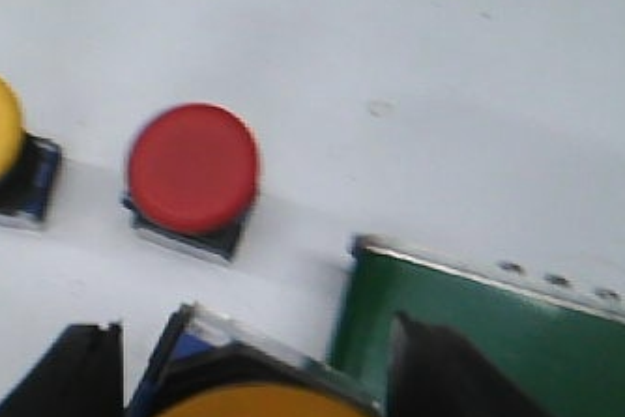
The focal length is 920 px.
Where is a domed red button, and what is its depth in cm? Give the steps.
Location: (195, 159)
Endpoints: (192, 103), (192, 234)
Apparent size = 234 - 103 = 131 px
Physical size ≈ 3.8 cm
Depth = focal length × physical size / apparent size = 920 × 3.8 / 131 = 26.7 cm
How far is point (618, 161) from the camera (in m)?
0.34
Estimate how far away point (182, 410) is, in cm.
10.2
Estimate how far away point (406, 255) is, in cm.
25.9
